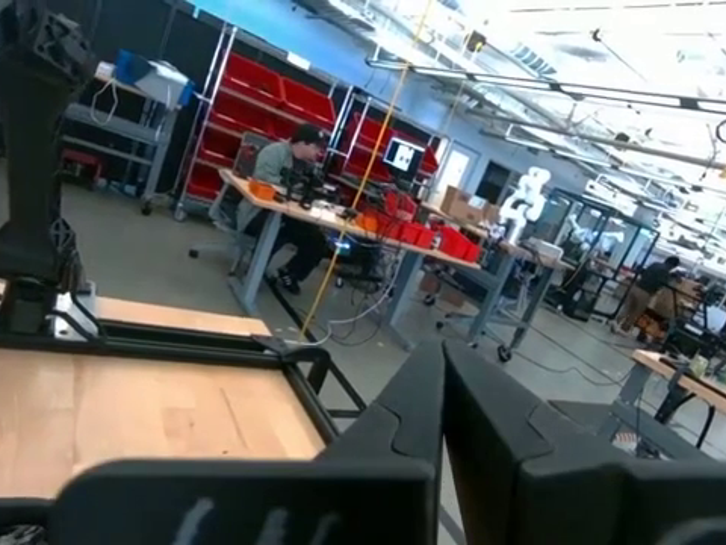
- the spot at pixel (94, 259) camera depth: 116.1 in
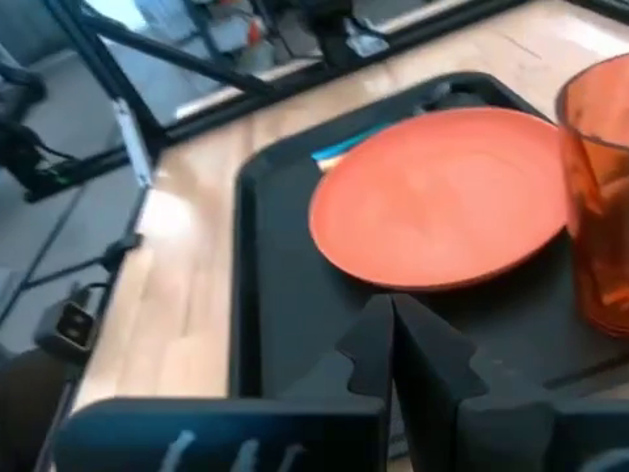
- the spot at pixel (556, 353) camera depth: 10.6 in
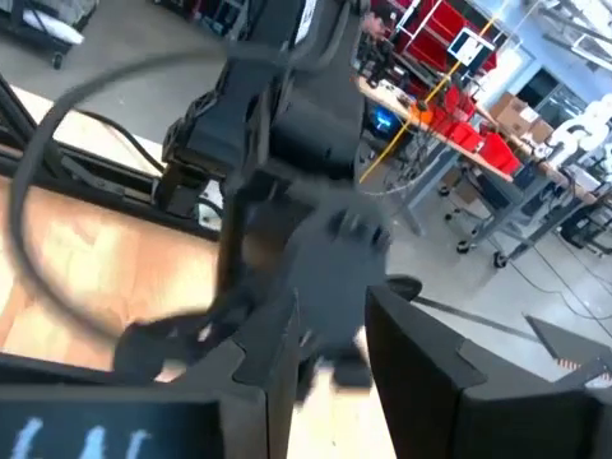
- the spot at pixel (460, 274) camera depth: 125.2 in
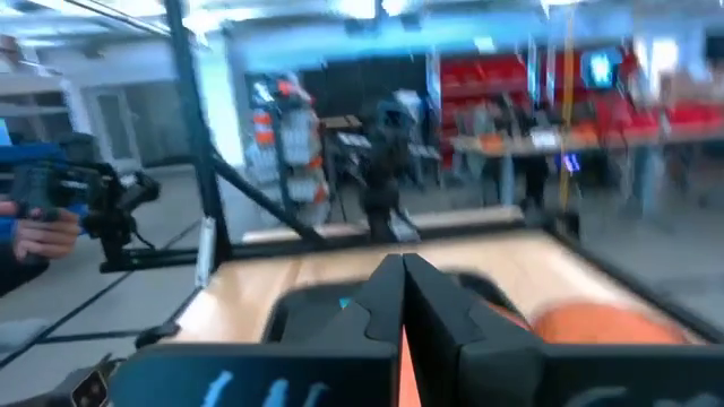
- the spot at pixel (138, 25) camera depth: 145.1 in
